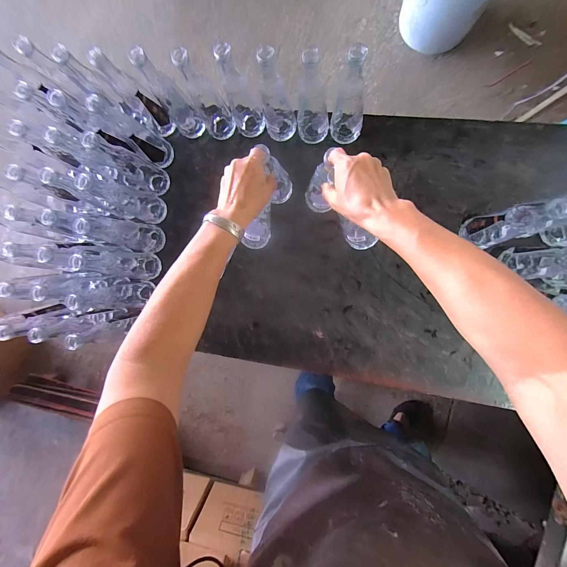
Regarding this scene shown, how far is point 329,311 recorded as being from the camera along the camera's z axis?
0.613 metres

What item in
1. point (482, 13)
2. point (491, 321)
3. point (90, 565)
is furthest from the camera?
point (482, 13)

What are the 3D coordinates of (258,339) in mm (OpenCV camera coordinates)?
(-63, 141, 655)

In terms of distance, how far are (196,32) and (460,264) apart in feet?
5.476

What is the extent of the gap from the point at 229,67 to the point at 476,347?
551 mm

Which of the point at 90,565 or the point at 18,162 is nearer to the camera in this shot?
the point at 90,565

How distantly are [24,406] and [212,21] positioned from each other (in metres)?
1.987

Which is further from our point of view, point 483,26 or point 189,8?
point 189,8

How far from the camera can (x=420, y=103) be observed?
3.472 feet

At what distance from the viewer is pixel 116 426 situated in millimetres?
201

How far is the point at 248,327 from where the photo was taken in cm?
65.6

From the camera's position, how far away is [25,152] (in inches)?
22.45

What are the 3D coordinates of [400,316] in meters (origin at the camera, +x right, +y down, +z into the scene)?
(0.270, 0.075, 0.604)

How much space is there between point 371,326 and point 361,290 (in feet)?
0.294

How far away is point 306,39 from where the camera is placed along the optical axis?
1165 millimetres

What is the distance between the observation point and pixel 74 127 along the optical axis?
566mm

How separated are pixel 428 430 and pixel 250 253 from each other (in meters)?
1.147

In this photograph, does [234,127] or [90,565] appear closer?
[90,565]

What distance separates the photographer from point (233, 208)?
0.341m

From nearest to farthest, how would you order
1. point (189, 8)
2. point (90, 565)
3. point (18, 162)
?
point (90, 565)
point (18, 162)
point (189, 8)

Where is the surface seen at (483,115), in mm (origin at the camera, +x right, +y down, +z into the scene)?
(793, -666, 1038)

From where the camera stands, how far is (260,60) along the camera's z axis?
40.9 centimetres

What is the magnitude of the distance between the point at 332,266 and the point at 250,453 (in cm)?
115.4
